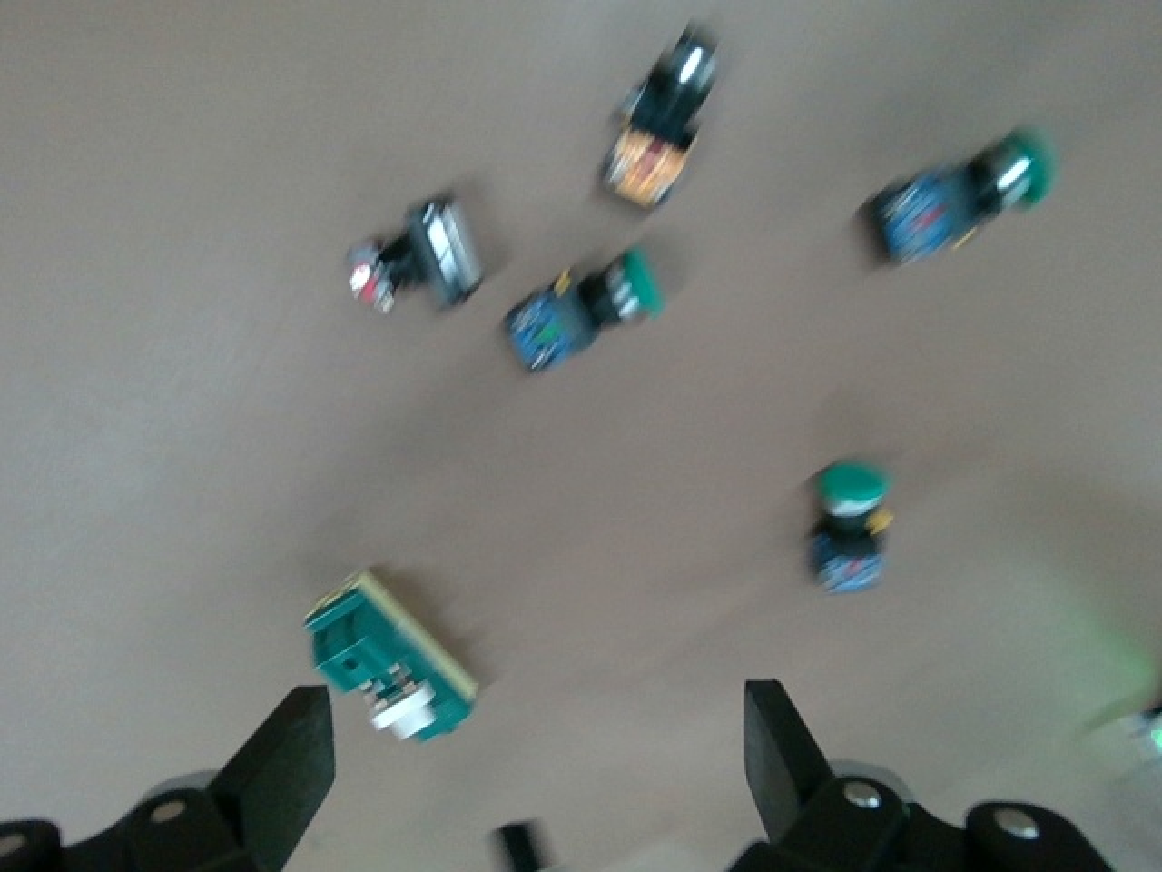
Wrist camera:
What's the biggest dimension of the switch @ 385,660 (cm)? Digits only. 12.3
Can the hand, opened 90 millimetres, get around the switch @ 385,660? Yes
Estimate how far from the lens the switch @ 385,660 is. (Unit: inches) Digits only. 16.7
